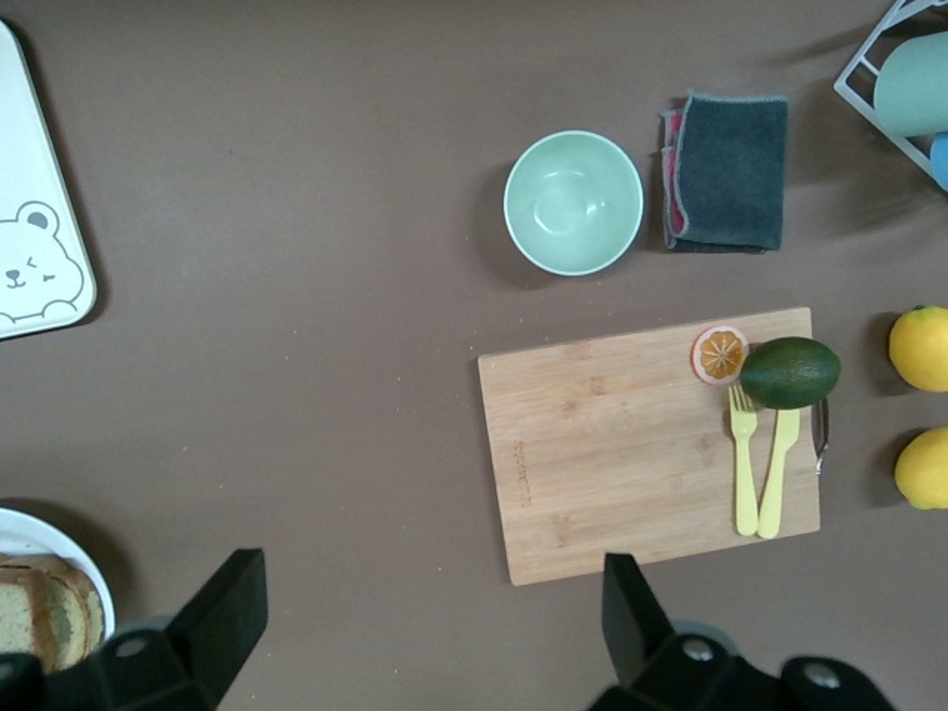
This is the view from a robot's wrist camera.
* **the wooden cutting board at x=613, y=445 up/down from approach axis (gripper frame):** down by 7 centimeters
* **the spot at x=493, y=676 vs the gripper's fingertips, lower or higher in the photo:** lower
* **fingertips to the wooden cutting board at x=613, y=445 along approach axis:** 39 centimeters
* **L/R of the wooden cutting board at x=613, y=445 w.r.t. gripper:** right
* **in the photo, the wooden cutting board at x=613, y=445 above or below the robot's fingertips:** above
